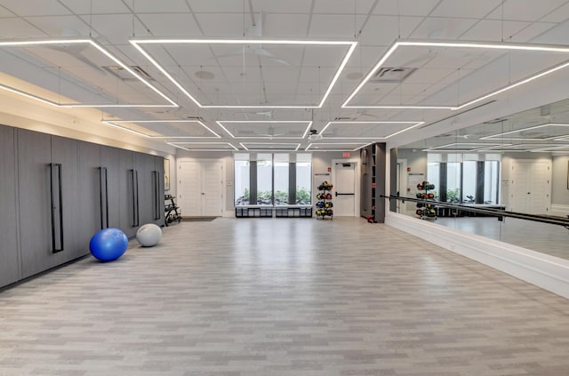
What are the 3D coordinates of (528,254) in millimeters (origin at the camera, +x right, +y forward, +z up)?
(3765, 4301, -1029)

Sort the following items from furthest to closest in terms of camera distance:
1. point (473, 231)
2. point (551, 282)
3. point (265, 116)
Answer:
point (265, 116) → point (473, 231) → point (551, 282)

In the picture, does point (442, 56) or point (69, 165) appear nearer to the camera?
point (442, 56)

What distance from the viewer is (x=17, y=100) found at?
16.6 ft

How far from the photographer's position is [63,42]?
2482 mm

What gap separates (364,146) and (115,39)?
9633 millimetres

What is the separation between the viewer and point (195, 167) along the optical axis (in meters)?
12.7

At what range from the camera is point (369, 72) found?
329 cm

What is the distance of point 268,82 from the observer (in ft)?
16.9

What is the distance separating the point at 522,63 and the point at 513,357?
382 cm

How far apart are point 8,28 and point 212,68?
246cm

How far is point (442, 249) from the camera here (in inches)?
254

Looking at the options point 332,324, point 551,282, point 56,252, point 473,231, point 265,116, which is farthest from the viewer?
point 265,116

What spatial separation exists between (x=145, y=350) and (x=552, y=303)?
475cm

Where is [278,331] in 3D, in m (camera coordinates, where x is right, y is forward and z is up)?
(-0.06, 2.88, -1.48)

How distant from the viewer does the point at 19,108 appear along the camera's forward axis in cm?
509

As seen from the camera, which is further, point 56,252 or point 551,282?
point 56,252

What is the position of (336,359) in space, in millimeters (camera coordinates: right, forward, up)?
(450, 2414, -1486)

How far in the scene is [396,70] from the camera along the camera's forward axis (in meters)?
4.62

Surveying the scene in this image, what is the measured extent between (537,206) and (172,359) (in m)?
5.56

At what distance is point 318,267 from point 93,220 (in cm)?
491

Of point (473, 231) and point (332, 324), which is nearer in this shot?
point (332, 324)

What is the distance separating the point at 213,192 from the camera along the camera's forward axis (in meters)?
12.8
